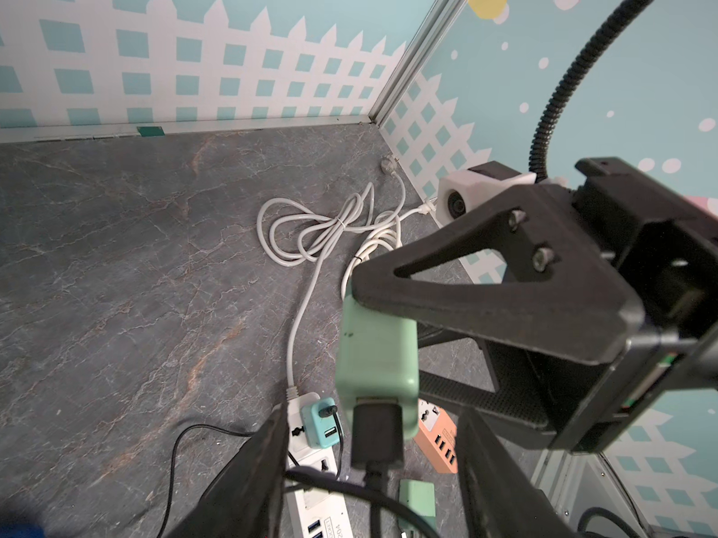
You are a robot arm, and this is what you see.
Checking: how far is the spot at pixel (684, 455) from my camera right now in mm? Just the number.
503

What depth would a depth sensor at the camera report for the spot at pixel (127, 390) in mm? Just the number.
300

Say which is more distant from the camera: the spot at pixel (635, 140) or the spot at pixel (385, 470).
spot at pixel (635, 140)

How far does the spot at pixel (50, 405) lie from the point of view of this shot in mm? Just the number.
273

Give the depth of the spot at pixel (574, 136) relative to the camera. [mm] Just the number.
477

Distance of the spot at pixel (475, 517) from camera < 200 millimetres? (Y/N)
Y

